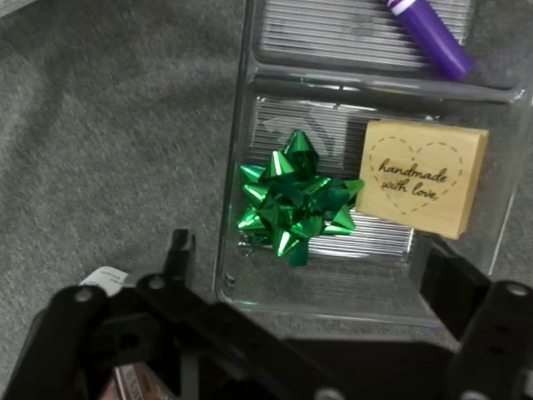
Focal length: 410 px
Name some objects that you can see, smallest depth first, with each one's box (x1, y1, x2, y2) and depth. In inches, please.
- wooden stamp block: [356, 121, 488, 239]; 7.8 in
- purple marker: [387, 0, 471, 80]; 8.2 in
- green gift bow: [237, 130, 364, 266]; 8.6 in

